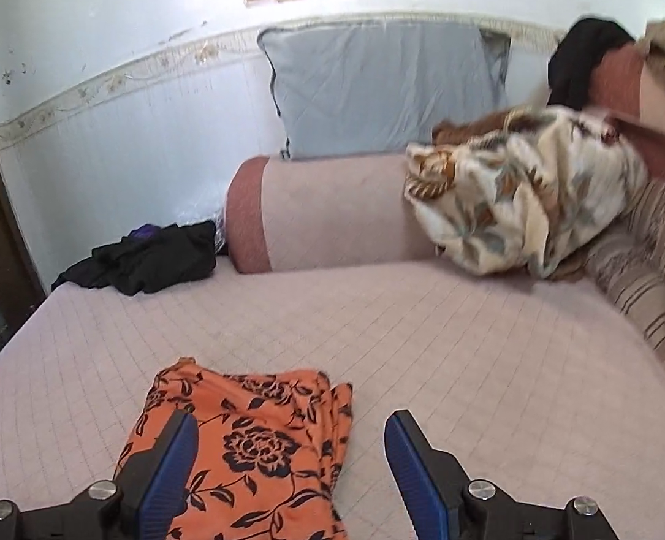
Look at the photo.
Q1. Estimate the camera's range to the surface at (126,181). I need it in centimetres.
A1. Estimated at 105.0cm.

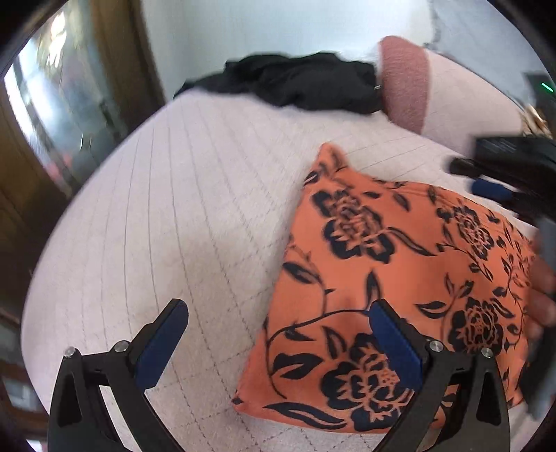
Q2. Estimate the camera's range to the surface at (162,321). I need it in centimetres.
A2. Estimated at 8.1cm.

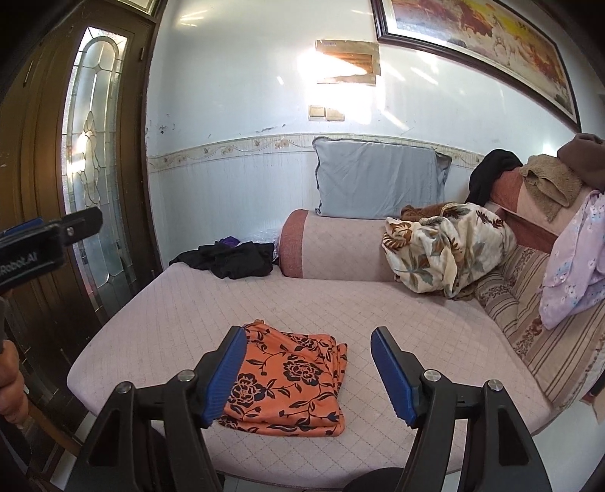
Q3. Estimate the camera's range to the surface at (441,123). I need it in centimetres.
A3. Estimated at 88.8cm.

